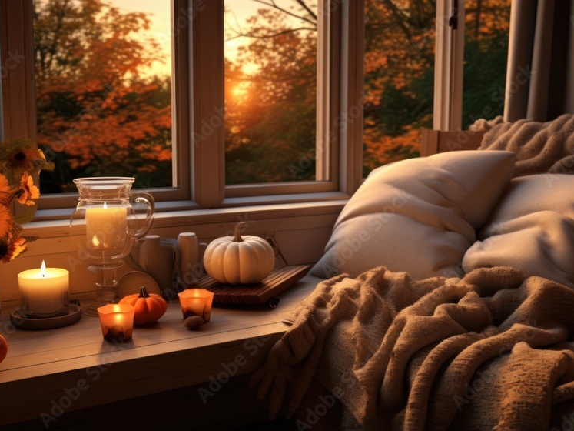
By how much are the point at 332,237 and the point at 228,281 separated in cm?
37

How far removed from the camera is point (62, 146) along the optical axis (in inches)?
118

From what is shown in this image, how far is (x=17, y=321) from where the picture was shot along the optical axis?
136cm

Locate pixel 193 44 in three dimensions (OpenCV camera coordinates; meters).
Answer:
(-0.29, -0.54, 1.85)

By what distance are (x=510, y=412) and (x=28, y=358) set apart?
2.94ft

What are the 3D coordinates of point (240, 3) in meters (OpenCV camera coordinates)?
(-0.24, -1.08, 3.01)

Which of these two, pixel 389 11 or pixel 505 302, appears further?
pixel 389 11

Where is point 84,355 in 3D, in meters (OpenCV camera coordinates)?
(-0.41, 0.28, 1.19)

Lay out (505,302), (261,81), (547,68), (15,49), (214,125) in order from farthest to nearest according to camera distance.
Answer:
(261,81), (547,68), (214,125), (15,49), (505,302)

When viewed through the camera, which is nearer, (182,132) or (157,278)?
(157,278)

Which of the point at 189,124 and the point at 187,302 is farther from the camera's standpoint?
the point at 189,124

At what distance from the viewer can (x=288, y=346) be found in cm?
133

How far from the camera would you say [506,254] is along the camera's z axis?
4.79ft

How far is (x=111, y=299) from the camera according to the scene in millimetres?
1520

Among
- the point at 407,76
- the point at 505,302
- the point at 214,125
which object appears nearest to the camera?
the point at 505,302

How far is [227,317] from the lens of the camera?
148 cm

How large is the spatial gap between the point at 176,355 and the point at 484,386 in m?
0.60

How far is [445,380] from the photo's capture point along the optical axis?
3.44 ft

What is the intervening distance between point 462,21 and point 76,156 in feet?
6.35

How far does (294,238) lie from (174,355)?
0.86 meters

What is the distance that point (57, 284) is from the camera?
1.37 m

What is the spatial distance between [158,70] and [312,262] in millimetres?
1438

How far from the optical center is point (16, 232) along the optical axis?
4.38 feet
